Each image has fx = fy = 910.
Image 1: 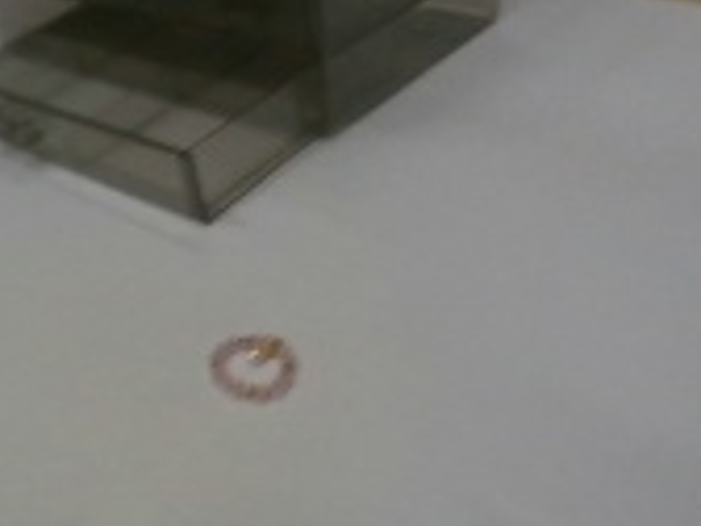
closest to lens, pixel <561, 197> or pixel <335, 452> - pixel <335, 452>
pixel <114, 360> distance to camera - 28cm
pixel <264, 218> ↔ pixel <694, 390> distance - 15cm
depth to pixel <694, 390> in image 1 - 26cm
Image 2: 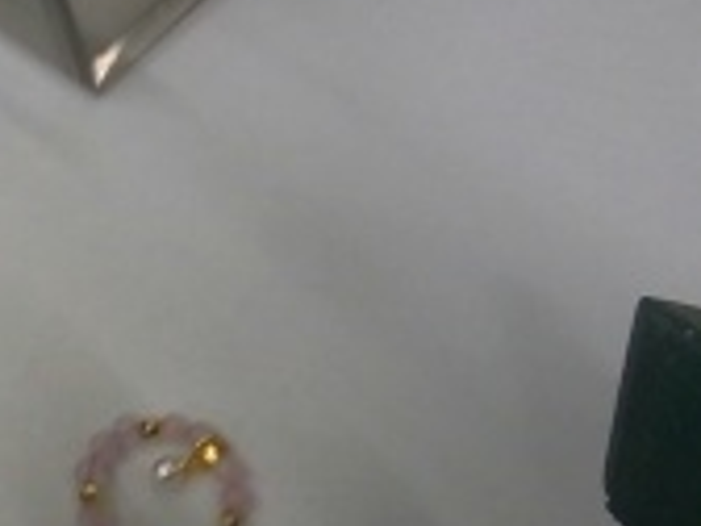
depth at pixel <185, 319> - 15cm
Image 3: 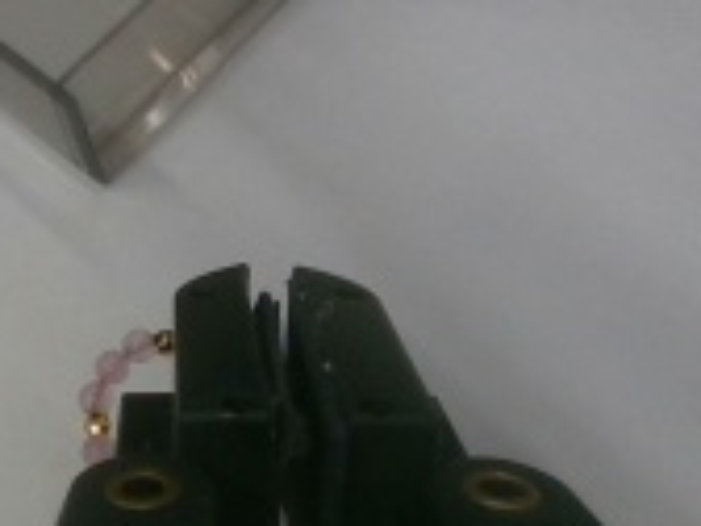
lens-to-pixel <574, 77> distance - 21cm
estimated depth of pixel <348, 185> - 19cm
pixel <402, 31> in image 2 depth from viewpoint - 19cm
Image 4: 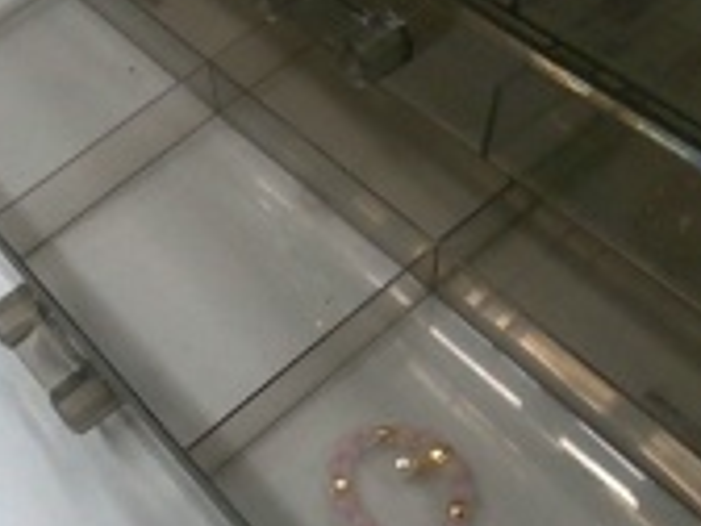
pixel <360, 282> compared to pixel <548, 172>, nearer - pixel <548, 172>
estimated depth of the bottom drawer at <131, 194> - 21cm
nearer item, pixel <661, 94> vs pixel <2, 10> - pixel <661, 94>
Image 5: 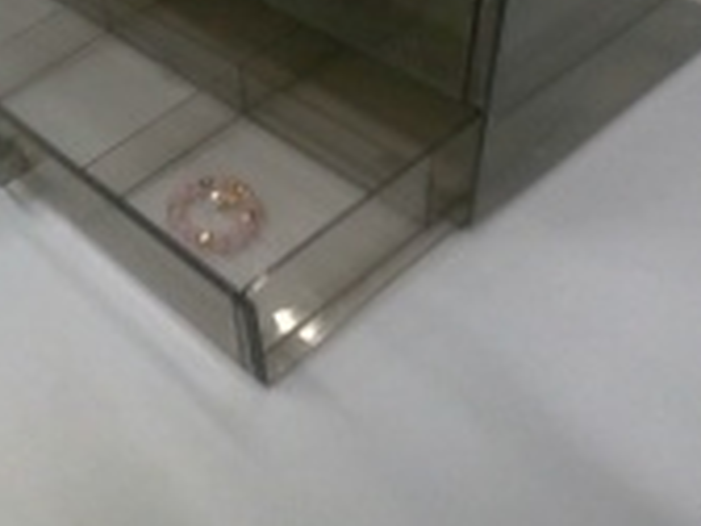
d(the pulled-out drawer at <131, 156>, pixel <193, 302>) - 7cm
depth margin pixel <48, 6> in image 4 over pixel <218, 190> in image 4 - 3cm
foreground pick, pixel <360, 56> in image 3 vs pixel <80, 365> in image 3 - pixel <80, 365> in image 3
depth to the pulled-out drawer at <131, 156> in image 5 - 27cm
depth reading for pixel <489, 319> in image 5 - 23cm
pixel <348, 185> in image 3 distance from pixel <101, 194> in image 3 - 5cm
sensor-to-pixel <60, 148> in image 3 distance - 18cm
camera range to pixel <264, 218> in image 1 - 34cm
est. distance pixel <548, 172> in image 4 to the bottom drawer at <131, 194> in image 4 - 10cm
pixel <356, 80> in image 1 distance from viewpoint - 38cm
